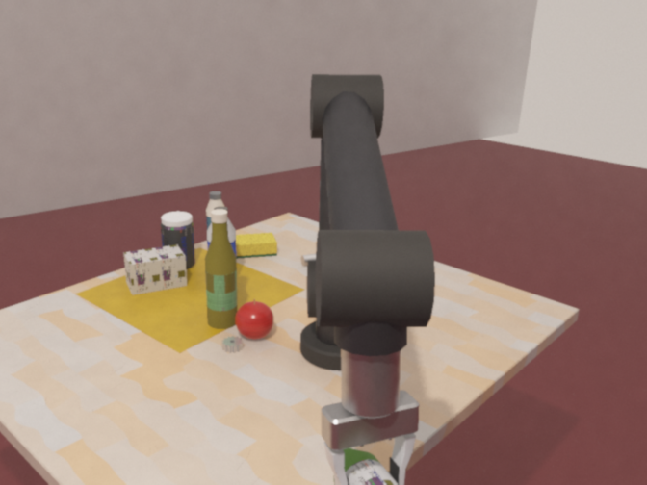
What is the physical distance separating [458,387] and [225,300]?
0.45m

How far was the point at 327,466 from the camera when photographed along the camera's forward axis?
0.89 meters

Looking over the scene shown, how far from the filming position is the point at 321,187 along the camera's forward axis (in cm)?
105.7

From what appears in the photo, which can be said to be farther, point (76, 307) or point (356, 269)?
point (76, 307)

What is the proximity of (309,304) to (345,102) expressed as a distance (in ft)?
1.12

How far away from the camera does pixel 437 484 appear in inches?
71.01

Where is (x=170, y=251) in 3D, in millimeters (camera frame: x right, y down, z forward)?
(-336, 20, 1382)

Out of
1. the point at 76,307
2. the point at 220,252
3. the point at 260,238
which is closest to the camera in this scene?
the point at 220,252

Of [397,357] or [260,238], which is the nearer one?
[397,357]

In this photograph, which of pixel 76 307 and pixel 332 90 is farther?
pixel 76 307

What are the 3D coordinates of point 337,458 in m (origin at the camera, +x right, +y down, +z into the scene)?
(0.015, 0.235, 0.691)

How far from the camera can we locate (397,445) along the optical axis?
74.1 cm

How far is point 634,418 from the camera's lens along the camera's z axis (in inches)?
83.83

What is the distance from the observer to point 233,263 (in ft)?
3.89

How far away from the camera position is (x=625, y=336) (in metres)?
2.62

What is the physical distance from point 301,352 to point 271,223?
27.03 inches

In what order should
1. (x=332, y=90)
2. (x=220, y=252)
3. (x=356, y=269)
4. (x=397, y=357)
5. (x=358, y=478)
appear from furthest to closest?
1. (x=220, y=252)
2. (x=332, y=90)
3. (x=358, y=478)
4. (x=397, y=357)
5. (x=356, y=269)

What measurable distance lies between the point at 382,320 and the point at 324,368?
492 mm

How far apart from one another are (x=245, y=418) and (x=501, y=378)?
1.485 ft

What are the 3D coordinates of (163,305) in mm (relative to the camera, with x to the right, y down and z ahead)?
(-333, 131, 1303)

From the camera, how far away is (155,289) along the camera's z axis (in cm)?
135.9

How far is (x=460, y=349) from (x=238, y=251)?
1.968 ft

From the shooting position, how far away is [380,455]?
91.4 cm
